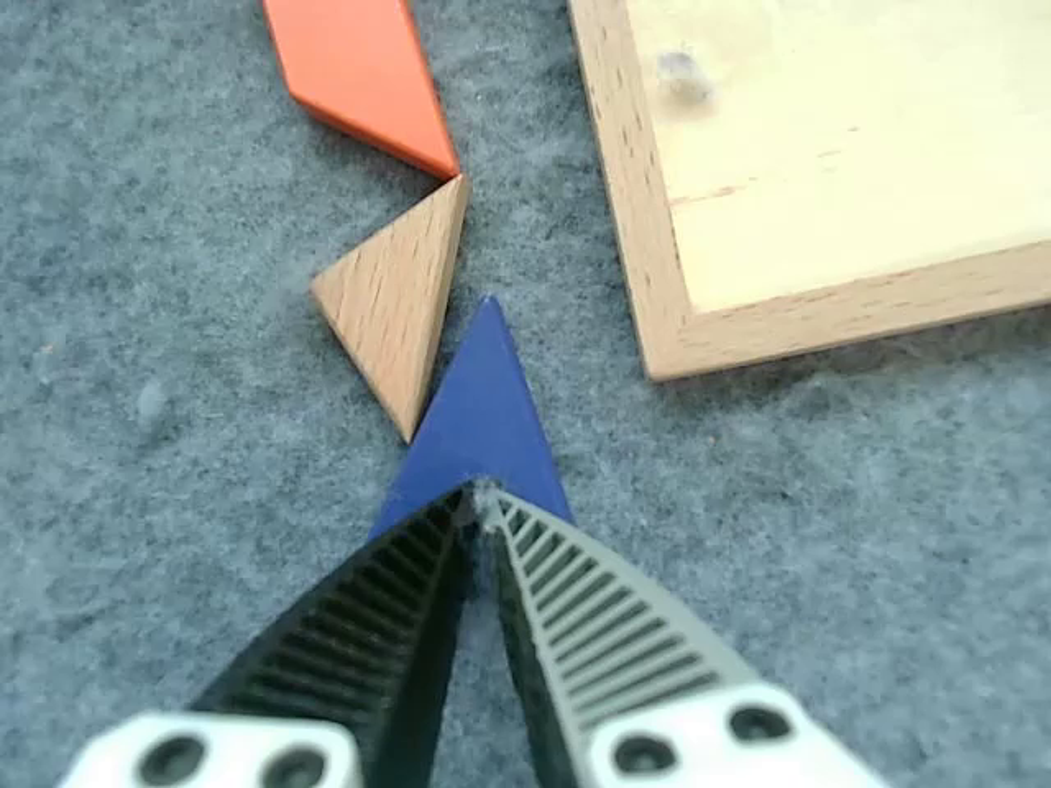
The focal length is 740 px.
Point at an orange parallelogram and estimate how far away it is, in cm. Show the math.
Position in the image: (358, 74)
Endpoints: (304, 105), (426, 66)
Size in pixels = sqrt((426 - 304)^2 + (105 - 66)^2) = 128 px
True size ≈ 2.3 cm
Depth = focal length * true size / size in pixels = 740 * 2.3 / 128 = 13.3 cm
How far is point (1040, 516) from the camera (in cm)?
12.4
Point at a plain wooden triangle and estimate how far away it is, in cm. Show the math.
Position in the image: (394, 304)
Endpoints: (315, 282), (445, 310)
Size in pixels = sqrt((445 - 315)^2 + (310 - 282)^2) = 133 px
True size ≈ 2.4 cm
Depth = focal length * true size / size in pixels = 740 * 2.4 / 133 = 13.4 cm
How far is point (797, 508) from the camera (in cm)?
12.9
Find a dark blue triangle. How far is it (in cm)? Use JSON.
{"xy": [480, 419], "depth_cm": 12.8}
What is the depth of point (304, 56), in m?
0.136
